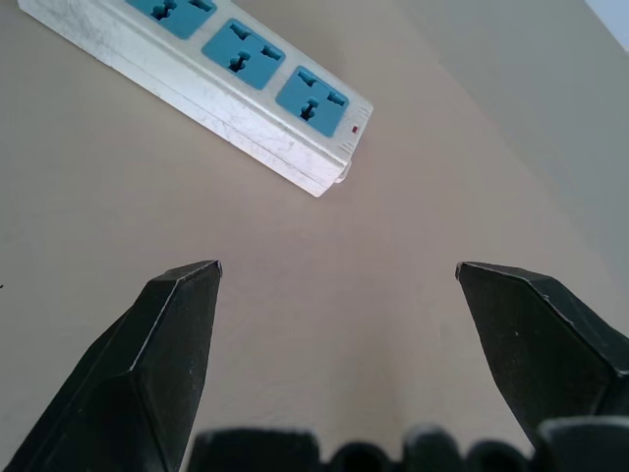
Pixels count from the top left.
Find the depth of the spot at pixel (142, 380). 6 cm
How far from the camera would you say the spot at pixel (185, 142) is? 21 cm
4 cm — is the spot at pixel (551, 360) closer than that to the camera? True or false? false
How much distance separates the camera from the spot at pixel (258, 253)? 21 cm
